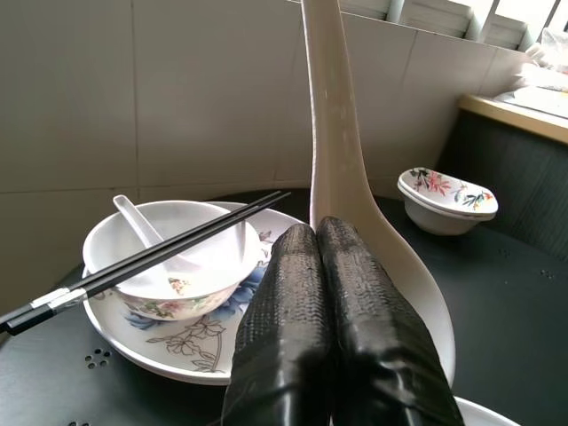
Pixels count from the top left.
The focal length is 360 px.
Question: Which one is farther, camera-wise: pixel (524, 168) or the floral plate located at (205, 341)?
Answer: Pixel (524, 168).

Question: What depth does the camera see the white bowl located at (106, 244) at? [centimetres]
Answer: Around 28.2 cm.

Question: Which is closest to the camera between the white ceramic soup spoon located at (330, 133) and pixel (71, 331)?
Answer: The white ceramic soup spoon located at (330, 133).

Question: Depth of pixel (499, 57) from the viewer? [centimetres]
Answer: Around 63.5 cm.

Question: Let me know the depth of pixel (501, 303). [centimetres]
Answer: Around 38.3 cm.

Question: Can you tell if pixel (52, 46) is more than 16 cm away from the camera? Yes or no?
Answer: Yes.

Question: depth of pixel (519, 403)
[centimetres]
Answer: Around 27.4 cm.

